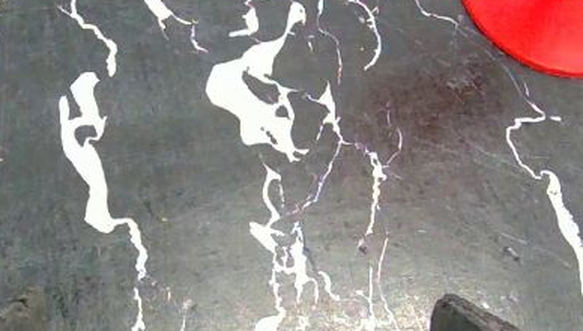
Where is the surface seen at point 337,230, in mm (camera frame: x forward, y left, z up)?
(193, -13, -20)

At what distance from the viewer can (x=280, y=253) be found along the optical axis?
18.6 centimetres

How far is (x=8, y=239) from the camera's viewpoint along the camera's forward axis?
17.3cm

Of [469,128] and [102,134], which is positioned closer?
[102,134]

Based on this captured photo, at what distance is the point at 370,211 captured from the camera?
0.198 meters

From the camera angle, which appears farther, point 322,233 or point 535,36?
point 535,36

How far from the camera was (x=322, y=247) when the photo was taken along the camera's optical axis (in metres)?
0.190

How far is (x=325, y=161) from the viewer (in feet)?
0.664

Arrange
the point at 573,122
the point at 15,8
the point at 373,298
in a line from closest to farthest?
the point at 373,298 → the point at 15,8 → the point at 573,122

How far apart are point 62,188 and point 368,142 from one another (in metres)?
0.094

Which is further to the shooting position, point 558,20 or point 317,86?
point 558,20

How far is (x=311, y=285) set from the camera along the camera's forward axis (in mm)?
184

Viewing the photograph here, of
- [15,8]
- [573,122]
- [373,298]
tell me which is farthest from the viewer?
[573,122]

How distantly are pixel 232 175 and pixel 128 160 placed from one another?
0.031 metres

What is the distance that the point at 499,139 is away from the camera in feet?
0.715

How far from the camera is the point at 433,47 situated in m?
0.229

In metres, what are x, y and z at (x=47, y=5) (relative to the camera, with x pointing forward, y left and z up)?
(0.209, 0.078, 0.051)

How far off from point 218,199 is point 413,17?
0.098m

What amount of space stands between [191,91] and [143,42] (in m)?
0.023

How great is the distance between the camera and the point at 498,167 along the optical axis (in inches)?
8.39

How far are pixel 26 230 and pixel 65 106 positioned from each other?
4.1 cm

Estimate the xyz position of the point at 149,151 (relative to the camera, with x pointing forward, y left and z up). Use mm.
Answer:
(193, 43, 4)

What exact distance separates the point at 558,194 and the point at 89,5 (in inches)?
6.39
